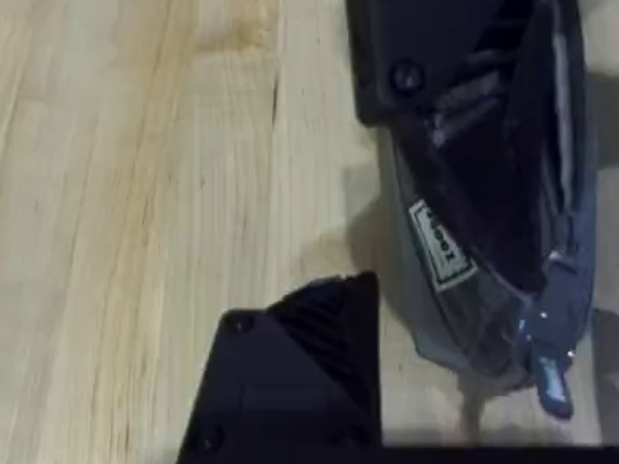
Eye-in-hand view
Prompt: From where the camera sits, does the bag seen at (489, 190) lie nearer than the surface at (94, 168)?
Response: yes

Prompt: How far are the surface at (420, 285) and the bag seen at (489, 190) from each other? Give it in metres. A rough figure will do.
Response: They're about 0.10 metres apart.

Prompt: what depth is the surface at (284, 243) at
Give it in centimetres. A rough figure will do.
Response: About 27 centimetres.

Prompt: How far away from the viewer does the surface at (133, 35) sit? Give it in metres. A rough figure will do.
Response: It's roughly 0.34 metres from the lens.

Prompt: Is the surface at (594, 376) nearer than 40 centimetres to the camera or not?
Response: yes

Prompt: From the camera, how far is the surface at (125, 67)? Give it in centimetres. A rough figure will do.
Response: 33 centimetres or so.

